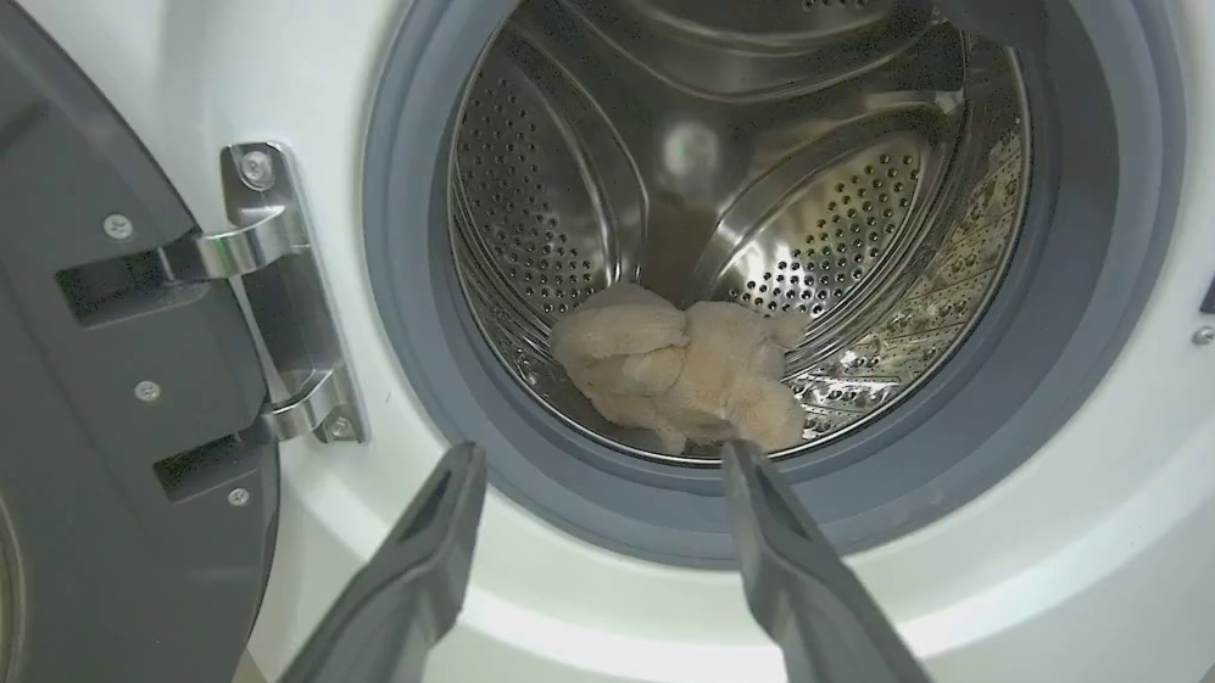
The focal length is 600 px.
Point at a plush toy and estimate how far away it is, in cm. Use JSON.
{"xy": [678, 369], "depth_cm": 51.2}
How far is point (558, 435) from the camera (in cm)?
38.7
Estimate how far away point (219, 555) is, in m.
0.252
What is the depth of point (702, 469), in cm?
40.7
